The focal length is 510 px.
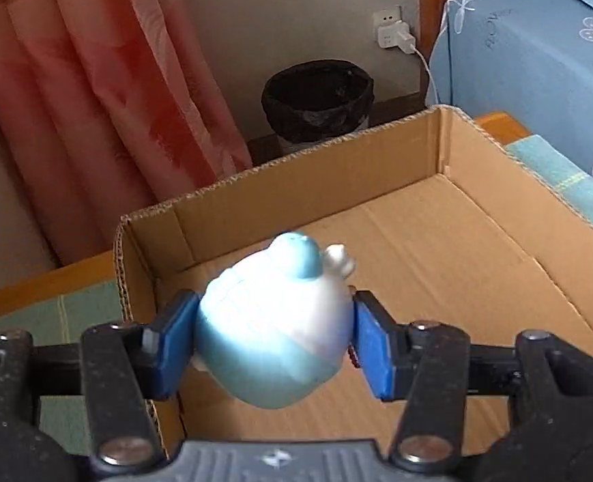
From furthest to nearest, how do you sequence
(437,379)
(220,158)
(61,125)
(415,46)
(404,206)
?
1. (415,46)
2. (220,158)
3. (61,125)
4. (404,206)
5. (437,379)

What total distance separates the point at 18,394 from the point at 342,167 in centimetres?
30.0

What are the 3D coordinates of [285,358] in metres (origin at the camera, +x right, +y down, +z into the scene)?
(-0.003, 0.029, 0.122)

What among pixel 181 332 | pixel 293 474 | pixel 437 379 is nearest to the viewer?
pixel 293 474

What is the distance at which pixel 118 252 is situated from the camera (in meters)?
0.29

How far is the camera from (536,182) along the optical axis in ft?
0.93

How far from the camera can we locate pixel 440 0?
1017mm

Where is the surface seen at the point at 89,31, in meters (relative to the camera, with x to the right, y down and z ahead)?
(-0.278, -0.277, 0.600)

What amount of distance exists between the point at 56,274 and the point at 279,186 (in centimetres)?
19.4

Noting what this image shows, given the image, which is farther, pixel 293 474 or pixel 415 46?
pixel 415 46

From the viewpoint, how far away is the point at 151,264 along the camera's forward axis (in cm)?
33.8

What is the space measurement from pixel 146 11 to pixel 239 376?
661mm

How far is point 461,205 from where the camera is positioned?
1.199ft

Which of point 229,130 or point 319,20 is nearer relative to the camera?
point 229,130

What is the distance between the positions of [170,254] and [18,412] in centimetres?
27.3

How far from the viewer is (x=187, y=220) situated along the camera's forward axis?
328mm

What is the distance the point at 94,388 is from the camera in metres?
0.08

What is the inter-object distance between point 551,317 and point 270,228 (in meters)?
0.20

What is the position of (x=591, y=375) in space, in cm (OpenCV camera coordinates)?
(5.5, 2.6, 8.1)

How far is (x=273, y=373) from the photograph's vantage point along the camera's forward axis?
0.12 meters

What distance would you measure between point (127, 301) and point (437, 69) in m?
1.02

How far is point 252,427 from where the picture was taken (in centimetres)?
26.2

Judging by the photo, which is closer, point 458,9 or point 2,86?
point 2,86
